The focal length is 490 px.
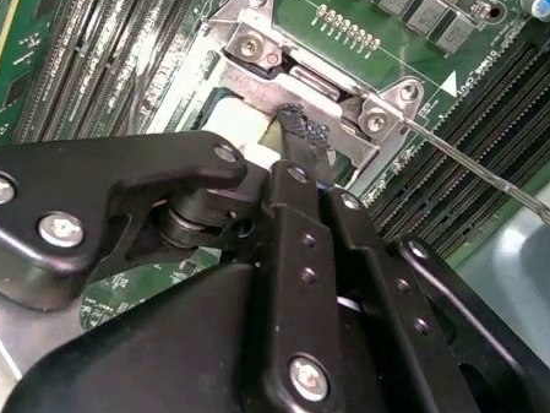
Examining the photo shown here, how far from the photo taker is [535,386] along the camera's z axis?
3.69 inches

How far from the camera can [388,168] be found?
169 mm

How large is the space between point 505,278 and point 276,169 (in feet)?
0.340

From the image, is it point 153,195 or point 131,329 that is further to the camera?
point 153,195

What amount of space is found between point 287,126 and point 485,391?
3.38 inches

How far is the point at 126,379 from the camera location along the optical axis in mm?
58

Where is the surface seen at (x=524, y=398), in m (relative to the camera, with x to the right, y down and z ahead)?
(0.046, 0.035, 0.092)

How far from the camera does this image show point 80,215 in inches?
2.87

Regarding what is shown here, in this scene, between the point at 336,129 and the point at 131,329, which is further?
the point at 336,129

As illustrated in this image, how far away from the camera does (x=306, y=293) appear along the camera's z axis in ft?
0.260

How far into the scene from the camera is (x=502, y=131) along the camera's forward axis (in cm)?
16.0

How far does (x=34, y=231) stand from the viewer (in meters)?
0.066

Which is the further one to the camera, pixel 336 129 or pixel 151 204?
pixel 336 129

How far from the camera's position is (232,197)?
0.359 feet

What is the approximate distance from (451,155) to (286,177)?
0.241ft

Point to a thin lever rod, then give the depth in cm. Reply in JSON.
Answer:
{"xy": [502, 185], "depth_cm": 17.1}

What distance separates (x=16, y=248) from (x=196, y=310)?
0.087 feet

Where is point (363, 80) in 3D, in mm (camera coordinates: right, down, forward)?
(28, -40, 152)
